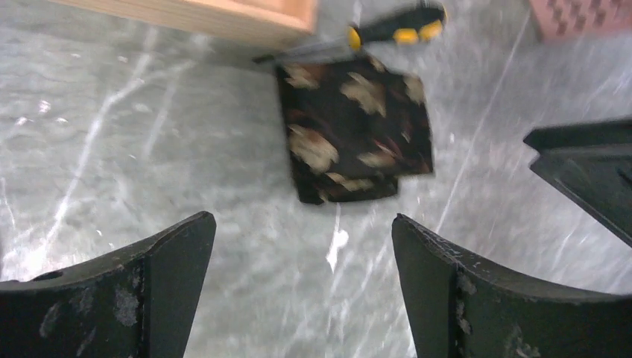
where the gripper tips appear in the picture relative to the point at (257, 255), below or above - Above
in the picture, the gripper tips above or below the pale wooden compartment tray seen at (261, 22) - Below
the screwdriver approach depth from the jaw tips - 0.17 m
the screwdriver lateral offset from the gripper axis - Right by 0.08 m
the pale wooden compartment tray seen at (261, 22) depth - 0.18 m
